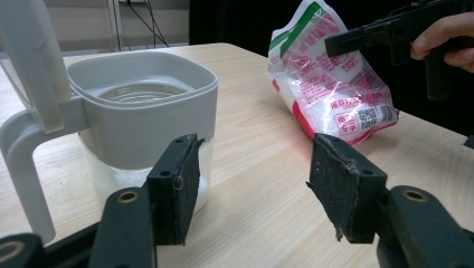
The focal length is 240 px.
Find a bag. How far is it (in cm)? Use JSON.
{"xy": [333, 92], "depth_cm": 29.4}
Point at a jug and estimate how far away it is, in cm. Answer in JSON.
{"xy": [122, 130], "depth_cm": 11.1}
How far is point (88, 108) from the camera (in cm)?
10.9
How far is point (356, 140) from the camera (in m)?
0.284
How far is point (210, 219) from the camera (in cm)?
18.3
